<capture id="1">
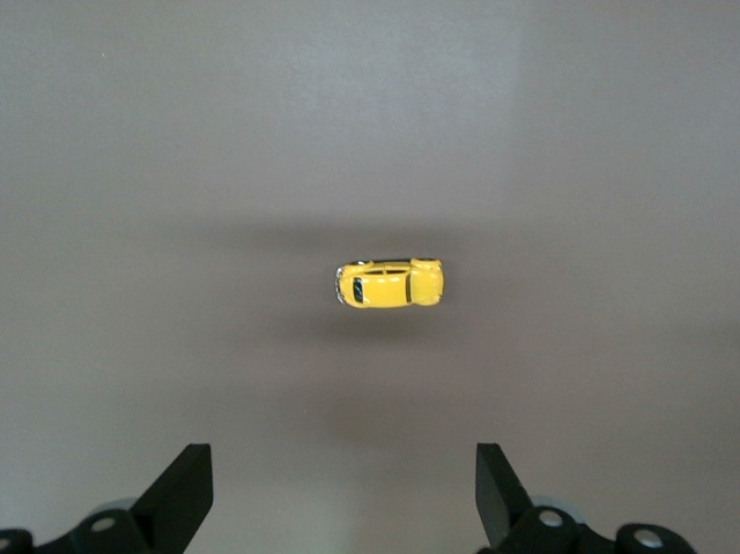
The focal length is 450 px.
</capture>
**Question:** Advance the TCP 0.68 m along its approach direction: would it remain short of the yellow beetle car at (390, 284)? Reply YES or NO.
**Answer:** NO

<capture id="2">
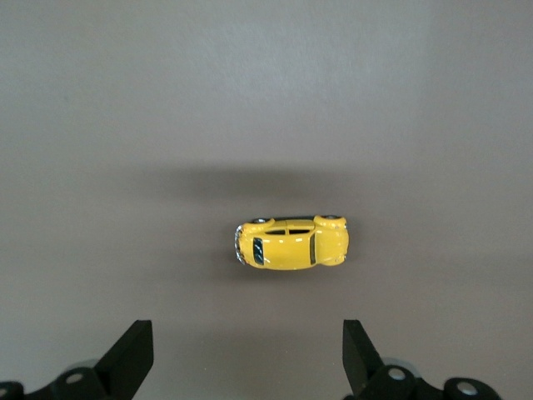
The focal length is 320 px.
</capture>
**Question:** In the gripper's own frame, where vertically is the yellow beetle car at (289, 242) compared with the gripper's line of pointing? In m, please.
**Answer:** 0.017 up

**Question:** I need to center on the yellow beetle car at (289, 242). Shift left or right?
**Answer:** right

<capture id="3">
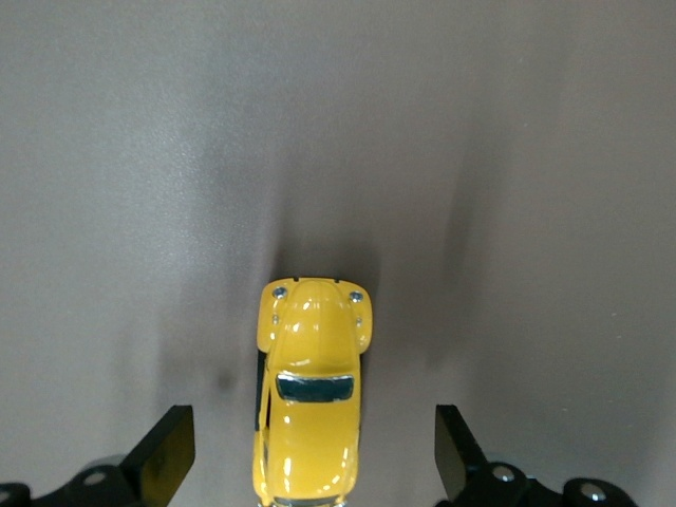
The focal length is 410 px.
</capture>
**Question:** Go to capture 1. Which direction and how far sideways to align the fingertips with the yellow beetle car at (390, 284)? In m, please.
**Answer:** 0.026 to the right

